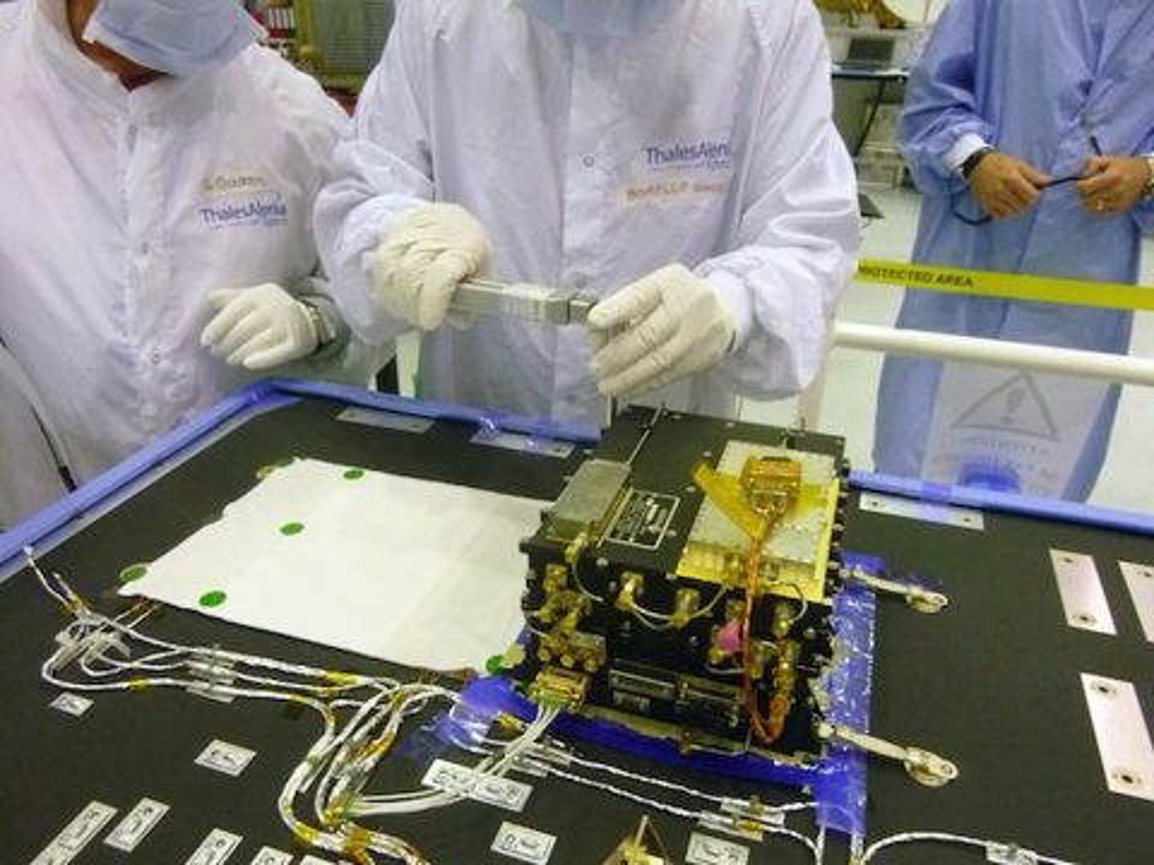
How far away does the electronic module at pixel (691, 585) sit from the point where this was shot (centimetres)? 92.0
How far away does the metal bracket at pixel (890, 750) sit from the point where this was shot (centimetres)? 94.2
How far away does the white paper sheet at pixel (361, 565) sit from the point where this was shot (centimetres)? 113.2
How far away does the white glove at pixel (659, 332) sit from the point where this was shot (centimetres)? 115.5
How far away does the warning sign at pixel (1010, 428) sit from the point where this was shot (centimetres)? 199.4
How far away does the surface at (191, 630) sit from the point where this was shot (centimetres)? 106.4
